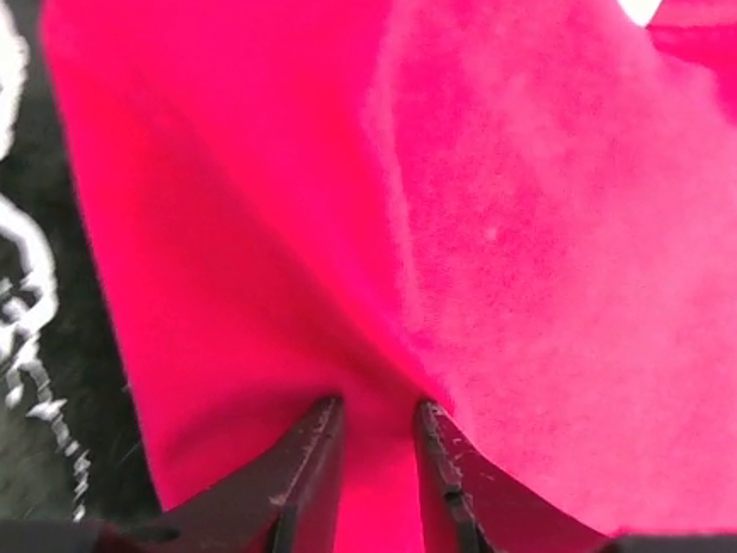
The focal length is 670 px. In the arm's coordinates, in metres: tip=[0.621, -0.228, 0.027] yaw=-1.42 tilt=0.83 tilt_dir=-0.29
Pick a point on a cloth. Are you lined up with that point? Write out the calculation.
Cloth: at (516, 225)
Where the gripper would land, going straight down: (373, 420)
Error right in the picture: about 0.033 m
Error up in the picture: about 0.044 m
Picture right, in the arm's axes = (cos(yaw), sin(yaw)) = (cos(-1.42), sin(-1.42)) = (0.150, -0.989)
Picture up, in the arm's axes = (-sin(yaw), cos(yaw)) = (0.989, 0.150)
Move = error right * picture right + error up * picture up = 0.033 * (0.150, -0.989) + 0.044 * (0.989, 0.150) = (0.048, -0.026) m
Goal = tip + move = (0.621, -0.228) + (0.048, -0.026) = (0.669, -0.254) m
Distance to move = sqrt(0.048^2 + (-0.026)^2) = 0.055 m
Lined up (within 0.02 m)? 0.055 >= 0.02, so no
